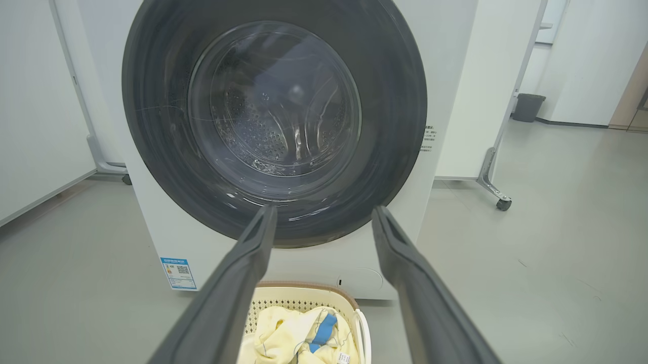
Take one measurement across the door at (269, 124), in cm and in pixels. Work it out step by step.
True span ≈ 47.4 cm
Endpoints: (128, 124), (424, 124)
Span in pixels = 424 − 128 = 296 px
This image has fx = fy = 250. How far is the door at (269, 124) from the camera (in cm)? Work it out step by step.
Distance from the camera = focal length × true span ÷ span in pixels = 250 × 47.4 ÷ 296 = 40.0 cm
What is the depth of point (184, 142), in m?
0.438
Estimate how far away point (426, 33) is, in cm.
35.8
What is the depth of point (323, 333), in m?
0.469
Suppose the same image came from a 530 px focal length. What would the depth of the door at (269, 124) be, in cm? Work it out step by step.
Distance from the camera = focal length × true span ÷ span in pixels = 530 × 47.4 ÷ 296 = 84.9 cm
